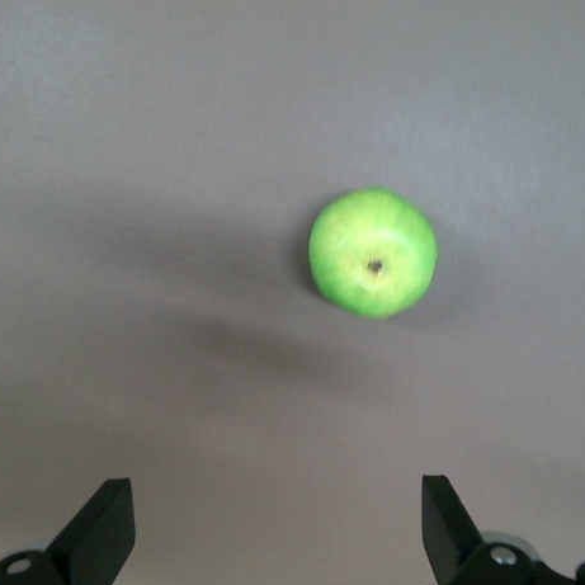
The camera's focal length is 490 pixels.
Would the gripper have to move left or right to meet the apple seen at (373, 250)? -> Right
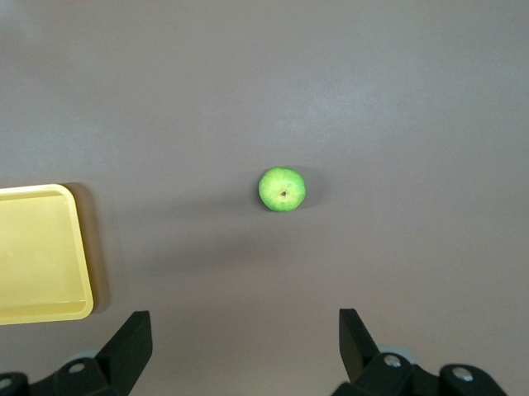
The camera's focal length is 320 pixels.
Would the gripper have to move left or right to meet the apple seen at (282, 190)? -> Right
